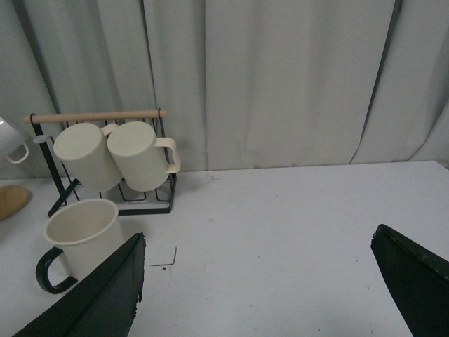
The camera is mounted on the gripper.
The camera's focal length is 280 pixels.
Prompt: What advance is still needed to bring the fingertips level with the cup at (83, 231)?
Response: ~244 mm

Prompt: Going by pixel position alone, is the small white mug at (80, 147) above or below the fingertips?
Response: above

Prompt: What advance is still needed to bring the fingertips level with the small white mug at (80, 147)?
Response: ~308 mm

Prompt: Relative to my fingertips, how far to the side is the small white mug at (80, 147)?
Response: left by 229 mm

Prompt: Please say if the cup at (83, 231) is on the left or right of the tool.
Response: left

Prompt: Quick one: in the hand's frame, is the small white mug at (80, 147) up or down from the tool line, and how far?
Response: down by 109 mm

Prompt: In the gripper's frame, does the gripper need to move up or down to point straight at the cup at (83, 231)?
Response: down

